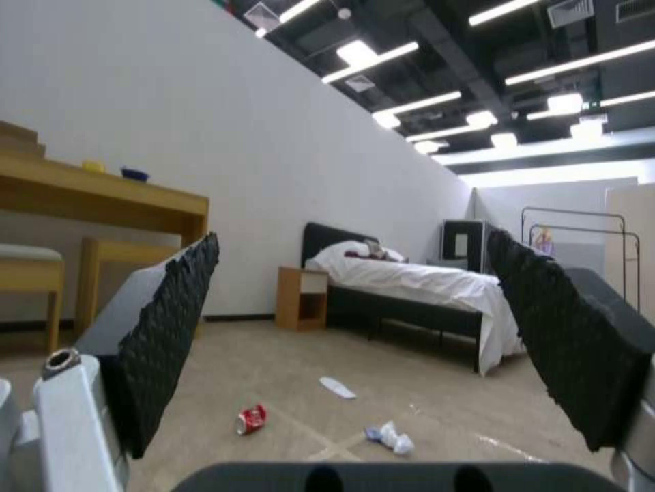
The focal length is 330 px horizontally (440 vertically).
[request] How far into the scene is pixel <91, 233>, counting from the camera? Round it.
[reply] About 7 feet from the camera.
[request] Quick one: depth of pixel <462, 29>? Round it.
[reply] That's 17 feet.
[request] Which has the lower depth value, pixel <302, 351> or pixel <477, 41>?
[reply] Pixel <302, 351> is closer.
[request] Distance between pixel <176, 99> and pixel <374, 173> please
Round it.
[reply] Just about 8 feet.
[request] Depth difference? pixel <374, 173> vs. pixel <354, 365>. Round it.
[reply] Around 8 feet, I think.
[request] i need the depth for pixel <176, 99>
Round it.
[reply] 9 feet from the camera.
